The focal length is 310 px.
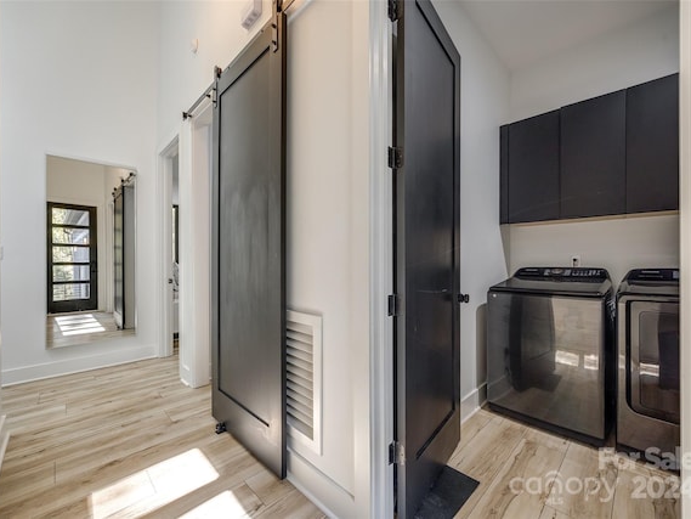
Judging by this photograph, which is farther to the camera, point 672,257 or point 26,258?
point 26,258

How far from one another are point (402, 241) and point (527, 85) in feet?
8.09

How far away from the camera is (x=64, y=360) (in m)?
2.94

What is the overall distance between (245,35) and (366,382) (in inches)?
83.7

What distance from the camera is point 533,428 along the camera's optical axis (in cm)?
208

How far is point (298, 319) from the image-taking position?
1531 millimetres

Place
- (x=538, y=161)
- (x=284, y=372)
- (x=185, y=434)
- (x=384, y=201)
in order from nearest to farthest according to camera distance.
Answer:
(x=384, y=201)
(x=284, y=372)
(x=185, y=434)
(x=538, y=161)

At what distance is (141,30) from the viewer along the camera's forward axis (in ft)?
10.9

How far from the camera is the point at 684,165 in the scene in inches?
28.1

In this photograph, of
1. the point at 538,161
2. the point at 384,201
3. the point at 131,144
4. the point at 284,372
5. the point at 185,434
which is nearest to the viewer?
the point at 384,201

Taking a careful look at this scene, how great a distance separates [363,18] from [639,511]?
2396 millimetres

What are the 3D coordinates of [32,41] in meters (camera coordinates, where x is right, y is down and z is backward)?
(-2.90, -2.01, -2.77)

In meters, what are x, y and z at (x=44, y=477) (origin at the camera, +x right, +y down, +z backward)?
(-1.56, 1.12, -1.55)

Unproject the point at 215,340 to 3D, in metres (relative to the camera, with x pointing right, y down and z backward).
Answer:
(-0.89, 0.56, -2.10)

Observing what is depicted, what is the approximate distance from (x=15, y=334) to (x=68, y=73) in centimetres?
253

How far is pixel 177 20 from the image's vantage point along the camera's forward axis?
9.46 ft

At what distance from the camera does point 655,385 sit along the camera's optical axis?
1694mm

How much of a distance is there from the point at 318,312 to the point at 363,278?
347 mm

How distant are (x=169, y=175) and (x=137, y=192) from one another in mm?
396

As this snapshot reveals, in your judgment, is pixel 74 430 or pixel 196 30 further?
pixel 196 30

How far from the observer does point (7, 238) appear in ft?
8.66

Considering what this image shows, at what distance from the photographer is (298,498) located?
1.44m

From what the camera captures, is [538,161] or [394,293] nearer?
[394,293]
